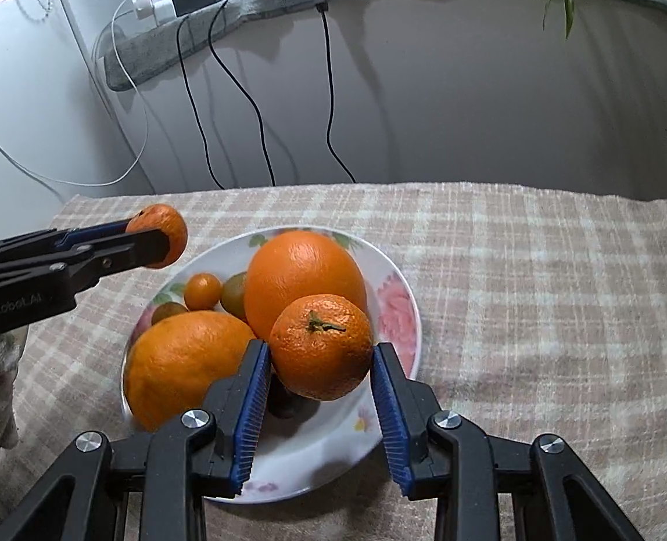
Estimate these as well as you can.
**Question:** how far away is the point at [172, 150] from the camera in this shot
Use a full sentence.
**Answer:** The estimated depth of the point at [172, 150] from the camera is 58.2 cm.

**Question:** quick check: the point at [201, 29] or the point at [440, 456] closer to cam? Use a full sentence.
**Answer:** Looking at the point at [201, 29] and the point at [440, 456], the camera sits closer to the point at [440, 456].

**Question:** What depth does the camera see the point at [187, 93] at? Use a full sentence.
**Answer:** The distance between the lens and the point at [187, 93] is 48.4 cm.

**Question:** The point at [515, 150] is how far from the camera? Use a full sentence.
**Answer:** The distance from the camera to the point at [515, 150] is 42.2 cm.

